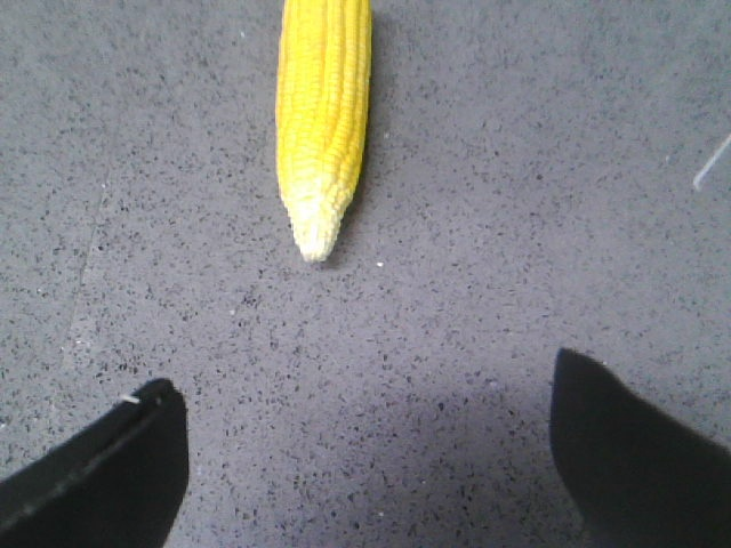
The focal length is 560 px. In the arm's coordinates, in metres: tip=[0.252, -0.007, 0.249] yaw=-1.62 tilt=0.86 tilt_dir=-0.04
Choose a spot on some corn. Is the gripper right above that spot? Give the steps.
Corn: pixel (323, 79)
Going straight down, the gripper lands at: (383, 493)
Gap right in the picture ≈ -0.023 m
Gap up in the picture ≈ 0.189 m
Picture right, in the arm's axes = (cos(yaw), sin(yaw)) = (cos(-1.62), sin(-1.62)) = (-0.049, -0.999)
Picture up, in the arm's axes = (-sin(yaw), cos(yaw)) = (0.999, -0.049)
Move = gap right · picture right + gap up · picture up = -0.023 · (-0.049, -0.999) + 0.189 · (0.999, -0.049) = (0.190, 0.014) m
Target = tip + move = (0.252, -0.007) + (0.190, 0.014) = (0.442, 0.007) m
Length of the move = √(0.190² + 0.014²) = 0.191 m
Lined up (within 0.02 m)? 0.191 ≥ 0.02, so no
